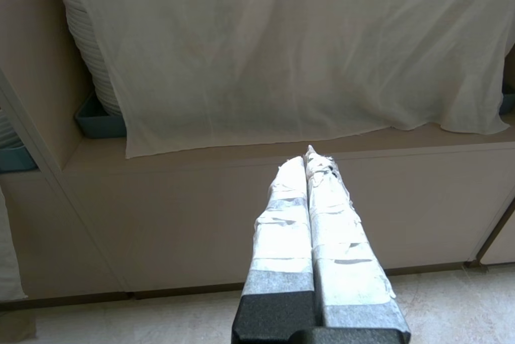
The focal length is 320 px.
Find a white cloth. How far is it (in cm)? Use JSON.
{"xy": [238, 72], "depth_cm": 52.6}
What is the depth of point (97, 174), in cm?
52.7
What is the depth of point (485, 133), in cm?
56.7
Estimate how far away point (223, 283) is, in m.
0.761
